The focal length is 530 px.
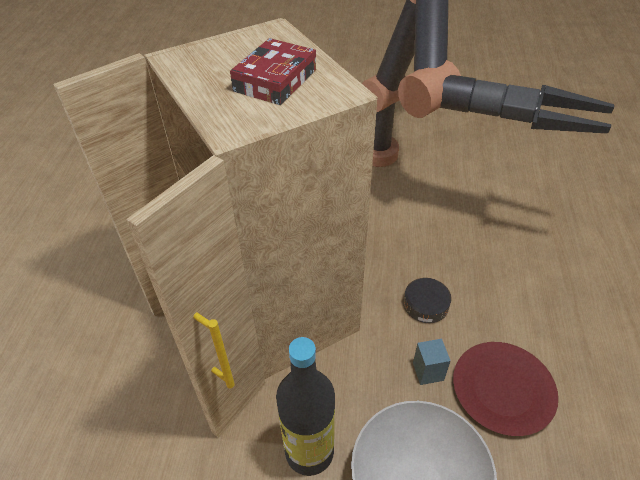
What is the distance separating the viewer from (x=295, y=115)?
0.59 meters

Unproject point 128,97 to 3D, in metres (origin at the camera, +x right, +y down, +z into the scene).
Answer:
(-0.253, -0.188, 0.703)

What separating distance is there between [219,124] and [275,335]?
0.37m

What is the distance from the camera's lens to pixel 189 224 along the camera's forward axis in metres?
0.54

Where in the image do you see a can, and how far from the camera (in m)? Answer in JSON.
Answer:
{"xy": [427, 300], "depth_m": 0.968}

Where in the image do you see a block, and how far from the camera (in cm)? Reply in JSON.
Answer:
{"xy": [431, 361], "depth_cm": 84.9}

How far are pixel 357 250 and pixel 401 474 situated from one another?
0.34 metres

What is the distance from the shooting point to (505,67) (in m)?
1.58

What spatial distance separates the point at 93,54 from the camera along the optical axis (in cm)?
166.3

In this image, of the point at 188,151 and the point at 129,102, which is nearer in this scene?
the point at 129,102

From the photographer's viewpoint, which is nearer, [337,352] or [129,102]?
[129,102]

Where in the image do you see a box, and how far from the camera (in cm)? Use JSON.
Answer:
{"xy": [273, 71], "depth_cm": 60.1}

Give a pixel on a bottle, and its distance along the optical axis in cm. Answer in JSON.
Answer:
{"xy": [306, 411], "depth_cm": 65.2}

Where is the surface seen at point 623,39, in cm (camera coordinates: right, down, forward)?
(96.0, -63.4, 168.1)

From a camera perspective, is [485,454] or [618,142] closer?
[485,454]

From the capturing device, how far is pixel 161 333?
96.9 cm

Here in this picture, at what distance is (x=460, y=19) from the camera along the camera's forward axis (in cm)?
178.9

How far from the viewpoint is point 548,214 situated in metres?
1.16

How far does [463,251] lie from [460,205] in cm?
13.7

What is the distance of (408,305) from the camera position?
0.97 metres

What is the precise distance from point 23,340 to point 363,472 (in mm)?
650
